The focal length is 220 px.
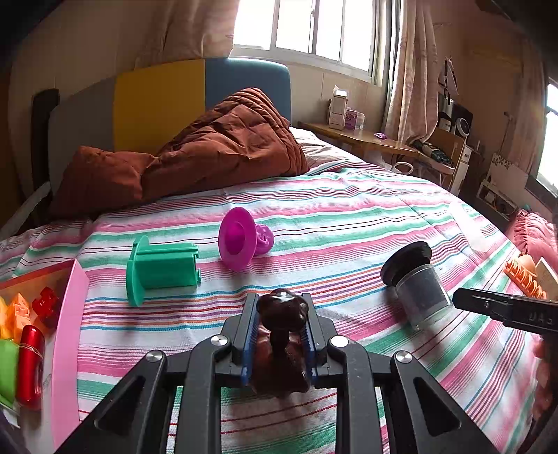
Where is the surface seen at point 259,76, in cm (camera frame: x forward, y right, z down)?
(69.7, -7.5, -70.7)

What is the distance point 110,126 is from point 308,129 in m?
0.976

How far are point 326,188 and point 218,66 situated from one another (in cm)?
75.0

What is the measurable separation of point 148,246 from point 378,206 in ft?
1.087

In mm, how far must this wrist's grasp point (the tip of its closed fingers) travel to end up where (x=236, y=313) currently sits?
47

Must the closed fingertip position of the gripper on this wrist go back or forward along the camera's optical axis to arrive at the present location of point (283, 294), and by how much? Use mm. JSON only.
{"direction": "back", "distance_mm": 28}

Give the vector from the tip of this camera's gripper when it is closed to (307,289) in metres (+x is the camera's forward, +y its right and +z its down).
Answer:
(0.057, 0.028, 0.006)

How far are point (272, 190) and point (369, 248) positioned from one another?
0.178m

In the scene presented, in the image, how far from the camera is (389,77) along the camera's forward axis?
1.082 m

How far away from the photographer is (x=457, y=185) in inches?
59.99

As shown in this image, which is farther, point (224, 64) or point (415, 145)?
point (415, 145)

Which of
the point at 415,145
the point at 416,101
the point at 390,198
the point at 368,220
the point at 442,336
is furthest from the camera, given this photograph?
the point at 415,145

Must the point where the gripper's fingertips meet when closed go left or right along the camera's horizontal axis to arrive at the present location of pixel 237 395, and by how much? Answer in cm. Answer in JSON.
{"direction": "left", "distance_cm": 2.4}

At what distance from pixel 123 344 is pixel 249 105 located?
52.1 centimetres

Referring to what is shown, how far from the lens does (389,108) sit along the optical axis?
1.186 m

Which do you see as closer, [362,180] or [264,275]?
[264,275]

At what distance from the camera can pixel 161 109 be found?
60.8cm

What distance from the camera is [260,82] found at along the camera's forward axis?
2.332 feet

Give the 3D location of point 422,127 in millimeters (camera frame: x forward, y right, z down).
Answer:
(1192, 1124, -906)

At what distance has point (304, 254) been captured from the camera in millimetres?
224

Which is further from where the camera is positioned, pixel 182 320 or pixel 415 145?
pixel 415 145

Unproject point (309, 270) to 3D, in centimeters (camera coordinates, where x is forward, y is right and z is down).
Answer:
(20.6, 3.2, 2.6)

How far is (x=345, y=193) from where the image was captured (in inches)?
14.16

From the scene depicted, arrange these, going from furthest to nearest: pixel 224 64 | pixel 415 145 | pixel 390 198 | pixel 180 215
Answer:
1. pixel 415 145
2. pixel 224 64
3. pixel 390 198
4. pixel 180 215

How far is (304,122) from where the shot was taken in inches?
44.60

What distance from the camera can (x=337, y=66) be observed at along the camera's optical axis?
1.037m

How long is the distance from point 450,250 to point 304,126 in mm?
1081
